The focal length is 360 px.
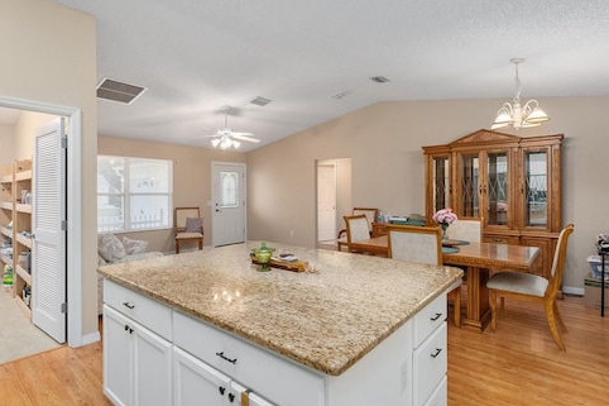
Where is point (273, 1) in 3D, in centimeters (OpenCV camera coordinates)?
(-23, -149, 259)

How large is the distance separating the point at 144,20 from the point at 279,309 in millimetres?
2754

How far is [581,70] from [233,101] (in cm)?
409

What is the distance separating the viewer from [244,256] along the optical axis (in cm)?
241

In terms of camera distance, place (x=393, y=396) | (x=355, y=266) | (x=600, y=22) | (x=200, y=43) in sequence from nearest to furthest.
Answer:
1. (x=393, y=396)
2. (x=355, y=266)
3. (x=600, y=22)
4. (x=200, y=43)

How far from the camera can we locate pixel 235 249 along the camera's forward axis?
263cm

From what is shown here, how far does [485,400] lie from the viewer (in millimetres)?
2270

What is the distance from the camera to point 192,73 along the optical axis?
157 inches

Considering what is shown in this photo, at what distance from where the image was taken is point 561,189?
4470mm

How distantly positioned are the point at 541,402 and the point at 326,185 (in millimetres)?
7161

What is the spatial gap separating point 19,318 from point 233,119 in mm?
4035

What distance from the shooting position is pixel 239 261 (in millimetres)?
2251

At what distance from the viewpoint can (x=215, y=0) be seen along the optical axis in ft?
8.46

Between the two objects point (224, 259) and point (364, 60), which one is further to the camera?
point (364, 60)

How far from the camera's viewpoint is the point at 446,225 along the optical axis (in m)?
3.62

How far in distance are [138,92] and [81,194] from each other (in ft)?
6.59

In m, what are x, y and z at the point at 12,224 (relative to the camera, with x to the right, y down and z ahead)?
(-3.77, 0.27, 4.49)

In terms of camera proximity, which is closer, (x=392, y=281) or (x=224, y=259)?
(x=392, y=281)

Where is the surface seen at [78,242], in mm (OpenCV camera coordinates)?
(-1882, 324, 2920)

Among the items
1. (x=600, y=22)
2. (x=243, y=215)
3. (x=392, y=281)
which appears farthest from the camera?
(x=243, y=215)

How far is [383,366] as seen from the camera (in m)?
1.26

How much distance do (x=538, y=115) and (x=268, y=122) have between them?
4421mm

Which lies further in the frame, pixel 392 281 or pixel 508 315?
pixel 508 315
